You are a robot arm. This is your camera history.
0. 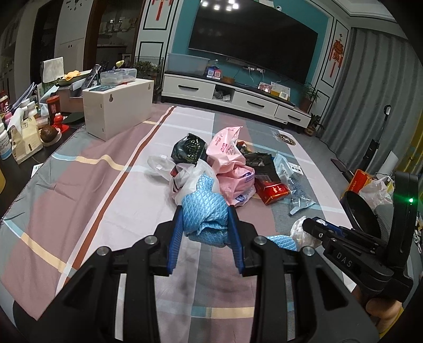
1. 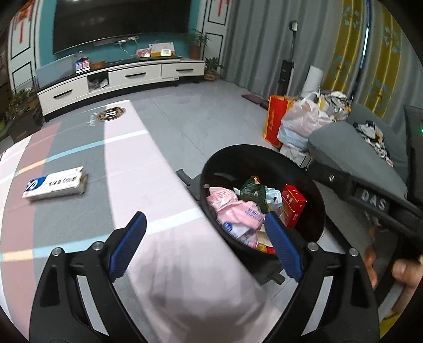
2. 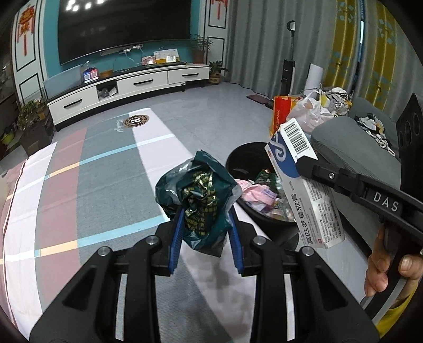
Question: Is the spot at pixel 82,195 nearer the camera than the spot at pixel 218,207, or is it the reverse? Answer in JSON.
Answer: {"value": "spot at pixel 218,207"}

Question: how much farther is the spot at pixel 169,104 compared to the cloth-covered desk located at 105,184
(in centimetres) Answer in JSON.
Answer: {"value_cm": 145.9}

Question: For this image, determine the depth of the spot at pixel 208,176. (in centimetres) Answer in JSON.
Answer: {"value_cm": 10.4}

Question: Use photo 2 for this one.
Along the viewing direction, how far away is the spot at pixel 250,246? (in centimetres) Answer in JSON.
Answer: {"value_cm": 7.5}

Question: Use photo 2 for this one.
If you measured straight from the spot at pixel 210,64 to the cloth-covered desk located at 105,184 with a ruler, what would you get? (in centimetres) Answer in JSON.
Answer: {"value_cm": 267.7}

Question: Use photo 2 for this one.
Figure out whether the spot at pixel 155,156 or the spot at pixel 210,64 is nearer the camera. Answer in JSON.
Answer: {"value": "spot at pixel 155,156"}

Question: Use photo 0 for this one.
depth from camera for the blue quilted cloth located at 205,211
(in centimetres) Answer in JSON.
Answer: {"value_cm": 11.1}

